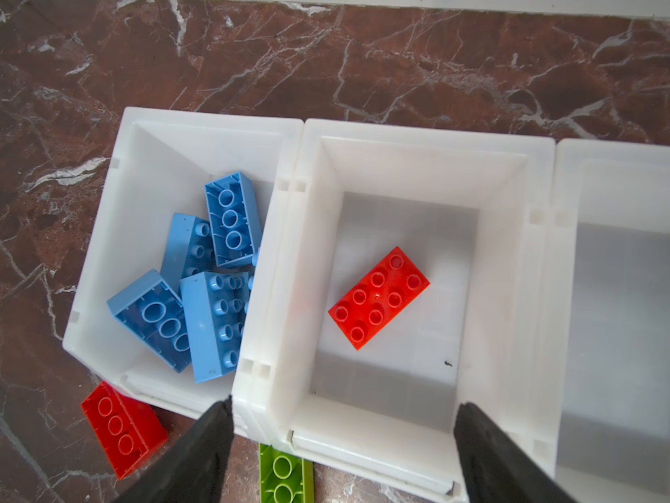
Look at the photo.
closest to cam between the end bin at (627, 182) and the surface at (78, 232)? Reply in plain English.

The end bin at (627, 182) is closest.

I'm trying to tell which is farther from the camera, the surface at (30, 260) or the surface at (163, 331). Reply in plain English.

I think the surface at (30, 260).

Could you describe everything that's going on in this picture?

Three white plastic bins sit side by side on a dark reddish-brown surface with pale veins. The left bin holds several blue toy bricks, the middle one holds a single red brick, and the part of the right one that shows looks empty. Another red brick and a green one lie outside the bins, and two dark gripper fingers reach in from the bottom edge.

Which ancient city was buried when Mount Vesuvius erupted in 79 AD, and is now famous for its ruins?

Pompeii was buried by that eruption, along with nearby towns such as Herculaneum.

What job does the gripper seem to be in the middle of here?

It seems to be sorting toy bricks into bins by colour.

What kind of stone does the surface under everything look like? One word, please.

Marble

